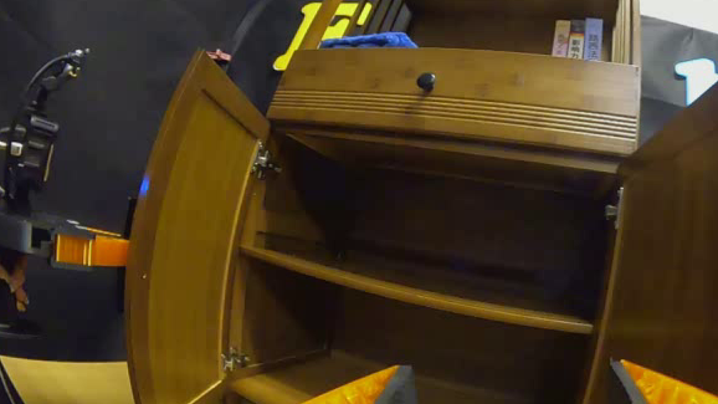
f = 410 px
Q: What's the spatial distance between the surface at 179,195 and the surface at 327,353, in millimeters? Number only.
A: 548
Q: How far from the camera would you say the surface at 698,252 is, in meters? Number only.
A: 0.177
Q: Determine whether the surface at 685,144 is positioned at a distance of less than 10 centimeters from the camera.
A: No
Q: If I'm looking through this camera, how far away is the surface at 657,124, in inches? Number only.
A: 32.5
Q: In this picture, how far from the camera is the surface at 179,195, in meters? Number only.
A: 0.521
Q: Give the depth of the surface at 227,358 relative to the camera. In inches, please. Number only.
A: 24.0
